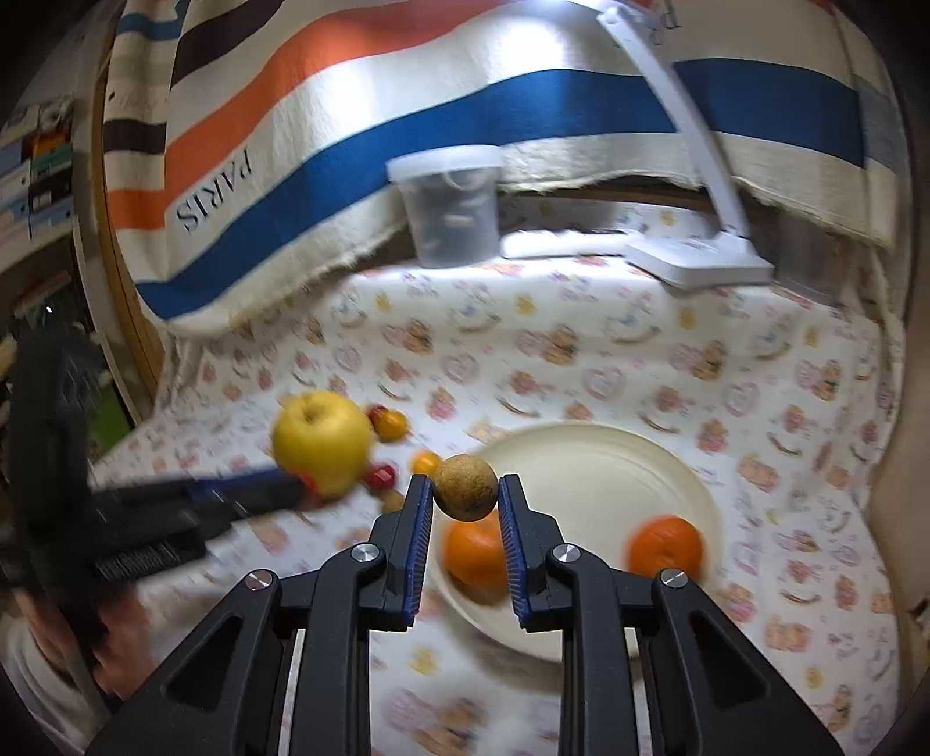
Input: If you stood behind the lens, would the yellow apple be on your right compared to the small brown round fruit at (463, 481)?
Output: No
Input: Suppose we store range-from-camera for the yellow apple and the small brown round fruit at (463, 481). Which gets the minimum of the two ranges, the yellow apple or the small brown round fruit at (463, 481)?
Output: The small brown round fruit
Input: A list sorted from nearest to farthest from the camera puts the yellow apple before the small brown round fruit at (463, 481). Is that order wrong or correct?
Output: Wrong
